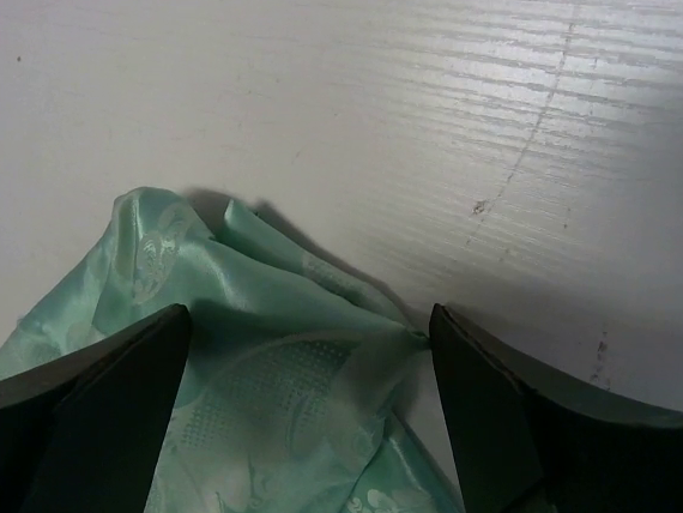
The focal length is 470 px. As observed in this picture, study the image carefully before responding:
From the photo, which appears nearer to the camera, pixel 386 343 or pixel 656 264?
pixel 656 264

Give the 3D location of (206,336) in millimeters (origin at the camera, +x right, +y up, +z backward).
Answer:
(-43, -26, -149)

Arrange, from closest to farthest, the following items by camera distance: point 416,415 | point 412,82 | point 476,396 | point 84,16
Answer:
1. point 476,396
2. point 412,82
3. point 416,415
4. point 84,16

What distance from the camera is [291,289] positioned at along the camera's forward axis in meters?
0.141

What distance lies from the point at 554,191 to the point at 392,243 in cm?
4.9

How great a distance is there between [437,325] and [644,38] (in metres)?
0.086

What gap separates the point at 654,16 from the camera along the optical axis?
0.104m

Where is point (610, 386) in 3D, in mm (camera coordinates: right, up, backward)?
(71, -34, -124)

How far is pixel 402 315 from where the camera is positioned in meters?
0.150

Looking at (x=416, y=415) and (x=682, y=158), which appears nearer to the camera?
(x=682, y=158)

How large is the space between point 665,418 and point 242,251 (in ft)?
0.411

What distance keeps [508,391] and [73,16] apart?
0.243 meters

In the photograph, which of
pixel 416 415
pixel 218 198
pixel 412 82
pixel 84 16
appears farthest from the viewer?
pixel 84 16

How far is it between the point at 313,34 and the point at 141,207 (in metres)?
0.083

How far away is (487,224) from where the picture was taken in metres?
0.132

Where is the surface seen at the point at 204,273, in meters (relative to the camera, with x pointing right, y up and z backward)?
(-0.043, -0.005, -0.146)

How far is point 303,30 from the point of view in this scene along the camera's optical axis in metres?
0.151

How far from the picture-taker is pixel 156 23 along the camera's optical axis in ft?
0.609

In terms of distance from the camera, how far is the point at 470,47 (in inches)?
4.94

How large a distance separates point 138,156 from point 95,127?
0.115 feet

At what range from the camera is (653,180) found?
11.0 cm

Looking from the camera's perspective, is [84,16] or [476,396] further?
[84,16]

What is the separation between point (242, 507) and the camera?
15.4 cm
